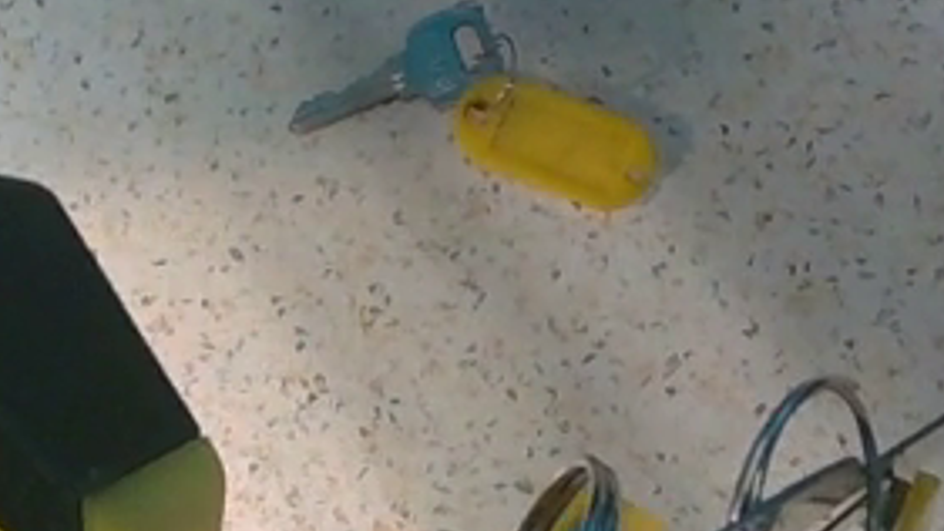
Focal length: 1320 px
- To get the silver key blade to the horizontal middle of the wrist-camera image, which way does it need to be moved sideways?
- right
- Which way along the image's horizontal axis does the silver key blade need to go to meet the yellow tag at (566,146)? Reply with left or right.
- right
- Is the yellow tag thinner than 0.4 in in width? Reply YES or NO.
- NO
